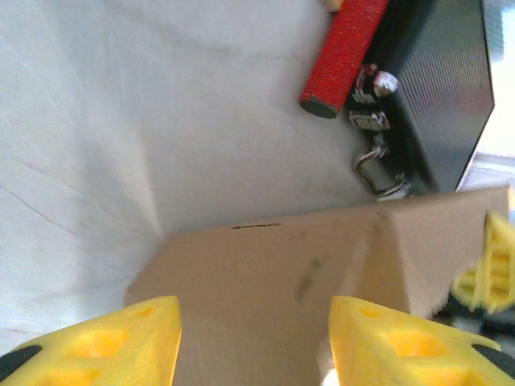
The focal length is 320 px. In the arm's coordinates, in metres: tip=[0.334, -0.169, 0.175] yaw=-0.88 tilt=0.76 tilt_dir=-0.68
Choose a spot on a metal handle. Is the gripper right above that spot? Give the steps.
Metal handle: at (380, 149)
Going straight down, the gripper lands at: (87, 195)
Gap right in the image ≈ 0.303 m
Gap up in the image ≈ -0.002 m
Image right, in the arm's axes = (cos(yaw), sin(yaw)) = (cos(-0.88), sin(-0.88)) = (0.637, -0.771)
Image up, in the arm's axes = (-sin(yaw), cos(yaw)) = (0.771, 0.637)
Move = gap right × image right + gap up × image up = 0.303 × (0.637, -0.771) + (-0.002) × (0.771, 0.637) = (0.191, -0.235) m
Goal = tip + move = (0.334, -0.169) + (0.191, -0.235) = (0.525, -0.404) m
Distance to move = √(0.191² + (-0.235)²) = 0.303 m
Lined up (within 0.02 m)? 0.303 ≥ 0.02, so no
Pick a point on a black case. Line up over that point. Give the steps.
Black case: at (430, 42)
Going straight down, the gripper lands at: (87, 195)
Gap right in the image ≈ 0.304 m
Gap up in the image ≈ 0.108 m
Image right, in the arm's axes = (cos(yaw), sin(yaw)) = (cos(-0.88), sin(-0.88)) = (0.637, -0.771)
Image up, in the arm's axes = (-sin(yaw), cos(yaw)) = (0.771, 0.637)
Move = gap right × image right + gap up × image up = 0.304 × (0.637, -0.771) + 0.108 × (0.771, 0.637) = (0.277, -0.166) m
Goal = tip + move = (0.334, -0.169) + (0.277, -0.166) = (0.611, -0.335) m
Distance to move = √(0.277² + (-0.166)²) = 0.323 m
Lined up to begin with (within 0.02 m)? 0.323 ≥ 0.02, so no
